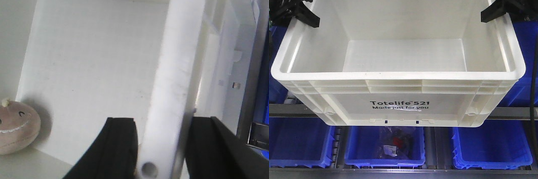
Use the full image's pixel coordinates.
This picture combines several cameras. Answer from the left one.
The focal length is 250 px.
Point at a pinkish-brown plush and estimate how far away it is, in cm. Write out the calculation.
Pixel: (17, 126)
Edges: (20, 102), (20, 150)
Size in the image = 150 - 102 = 48 px
True size ≈ 7.1 cm
Depth = focal length * true size / size in the image = 250 * 7.1 / 48 = 37.0 cm
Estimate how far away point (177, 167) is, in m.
0.101
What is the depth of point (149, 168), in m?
0.095
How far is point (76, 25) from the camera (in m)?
0.418
